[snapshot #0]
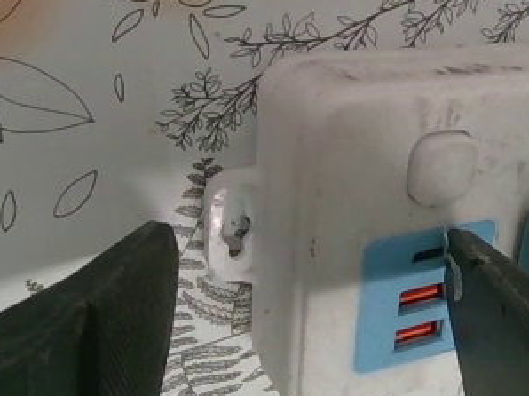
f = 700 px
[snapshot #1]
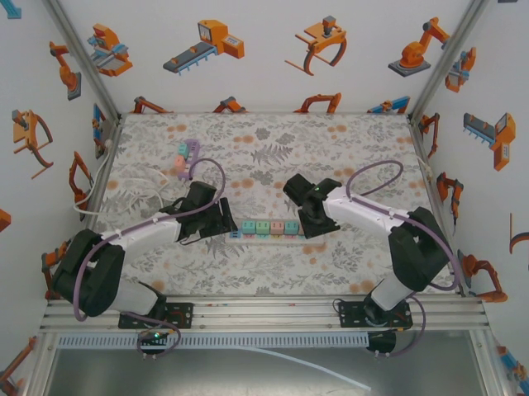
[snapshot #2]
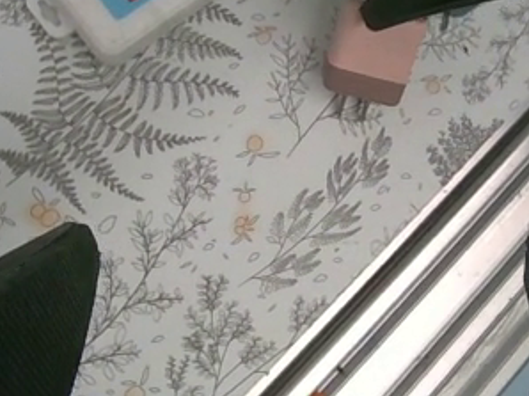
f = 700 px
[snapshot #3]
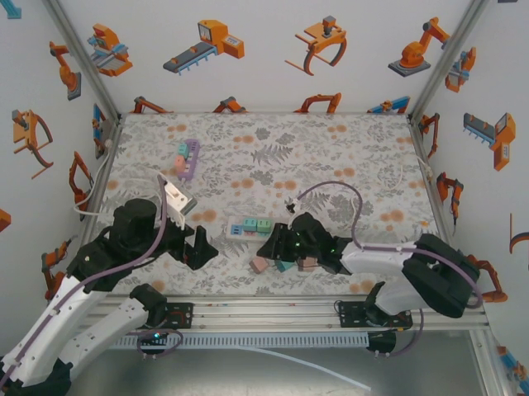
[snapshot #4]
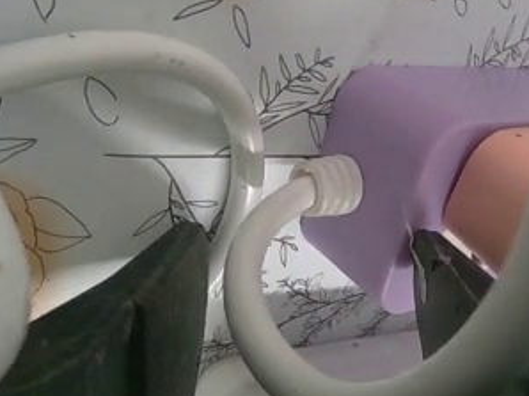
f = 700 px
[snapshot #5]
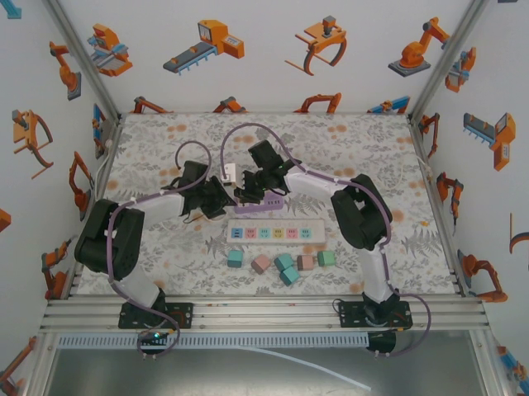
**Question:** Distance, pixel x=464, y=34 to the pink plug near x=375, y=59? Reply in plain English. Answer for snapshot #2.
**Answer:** About 0.077 m, straight-line.

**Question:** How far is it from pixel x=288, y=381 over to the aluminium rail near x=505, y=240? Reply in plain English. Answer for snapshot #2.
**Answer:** Straight line: 0.144 m.

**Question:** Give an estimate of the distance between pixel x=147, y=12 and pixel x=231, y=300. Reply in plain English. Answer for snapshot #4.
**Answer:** I'd say 0.052 m.

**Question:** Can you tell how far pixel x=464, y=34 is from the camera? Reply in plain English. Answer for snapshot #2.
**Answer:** Around 0.388 m.

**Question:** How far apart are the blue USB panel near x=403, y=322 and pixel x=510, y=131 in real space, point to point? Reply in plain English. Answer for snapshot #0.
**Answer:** Somewhere around 0.047 m.

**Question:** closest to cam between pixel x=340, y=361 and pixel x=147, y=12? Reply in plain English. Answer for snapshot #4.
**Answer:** That would be pixel x=147, y=12.

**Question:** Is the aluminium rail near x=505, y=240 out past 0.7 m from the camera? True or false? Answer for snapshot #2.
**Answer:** False

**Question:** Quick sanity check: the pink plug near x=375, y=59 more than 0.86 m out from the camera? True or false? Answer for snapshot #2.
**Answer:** False

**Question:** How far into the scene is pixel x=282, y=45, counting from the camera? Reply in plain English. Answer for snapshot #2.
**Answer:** Maybe 0.365 m.

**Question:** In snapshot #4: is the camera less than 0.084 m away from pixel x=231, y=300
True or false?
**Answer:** False

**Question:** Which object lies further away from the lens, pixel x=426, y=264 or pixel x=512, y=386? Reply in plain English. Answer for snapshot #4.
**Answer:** That would be pixel x=426, y=264.

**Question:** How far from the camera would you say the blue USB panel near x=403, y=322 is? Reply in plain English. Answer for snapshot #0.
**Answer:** Depth: 0.153 m.

